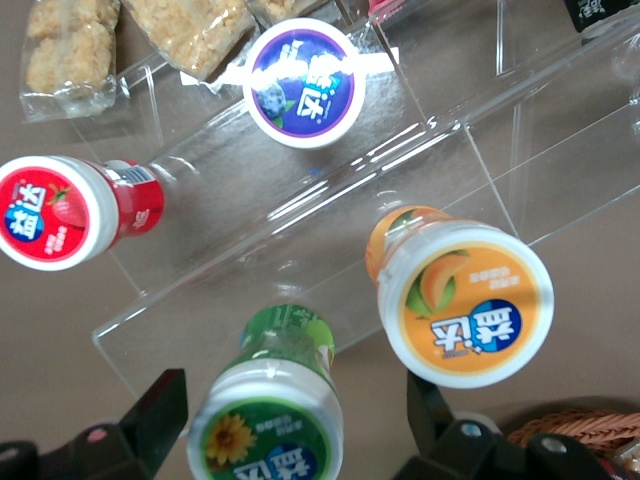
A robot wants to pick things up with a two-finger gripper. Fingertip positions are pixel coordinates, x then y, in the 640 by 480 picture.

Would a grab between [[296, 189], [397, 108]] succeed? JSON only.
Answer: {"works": false, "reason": "slips"}

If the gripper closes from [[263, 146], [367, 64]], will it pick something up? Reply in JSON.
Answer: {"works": true}

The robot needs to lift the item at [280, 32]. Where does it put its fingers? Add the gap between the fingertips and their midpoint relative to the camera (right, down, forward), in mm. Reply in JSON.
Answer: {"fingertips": [[237, 119], [379, 75]], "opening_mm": 76, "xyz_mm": [-8, -73, 196]}

